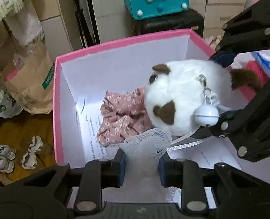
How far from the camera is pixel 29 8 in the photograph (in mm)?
784

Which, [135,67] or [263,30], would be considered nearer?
[263,30]

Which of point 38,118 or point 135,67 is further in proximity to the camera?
point 38,118

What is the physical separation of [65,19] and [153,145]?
1.107 meters

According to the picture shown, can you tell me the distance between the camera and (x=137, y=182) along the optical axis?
14.2 centimetres

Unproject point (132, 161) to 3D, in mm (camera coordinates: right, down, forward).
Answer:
(-2, 41, 142)

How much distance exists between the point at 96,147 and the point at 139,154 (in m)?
0.134

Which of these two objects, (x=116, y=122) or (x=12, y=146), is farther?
(x=12, y=146)

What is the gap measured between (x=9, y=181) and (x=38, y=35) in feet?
2.809

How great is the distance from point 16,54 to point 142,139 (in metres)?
0.996

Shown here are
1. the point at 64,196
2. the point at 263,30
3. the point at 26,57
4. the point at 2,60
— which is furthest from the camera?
the point at 2,60

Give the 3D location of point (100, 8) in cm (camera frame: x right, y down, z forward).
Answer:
(-18.3, -52.5, 86.4)

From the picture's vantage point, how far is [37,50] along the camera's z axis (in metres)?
0.867

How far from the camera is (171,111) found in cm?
14.5

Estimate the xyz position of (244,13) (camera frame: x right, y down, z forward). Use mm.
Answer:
(106, -94, 143)

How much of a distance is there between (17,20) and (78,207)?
104.8 cm

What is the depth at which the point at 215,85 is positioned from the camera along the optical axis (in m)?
0.145

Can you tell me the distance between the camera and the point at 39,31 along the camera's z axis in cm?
91.9

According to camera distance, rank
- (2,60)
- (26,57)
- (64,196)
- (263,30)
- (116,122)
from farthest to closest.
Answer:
1. (2,60)
2. (26,57)
3. (116,122)
4. (263,30)
5. (64,196)

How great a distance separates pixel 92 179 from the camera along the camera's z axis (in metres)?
0.087

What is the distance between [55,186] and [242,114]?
0.398 feet

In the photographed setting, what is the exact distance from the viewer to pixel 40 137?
39.23 inches

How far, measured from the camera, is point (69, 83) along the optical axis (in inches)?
10.60
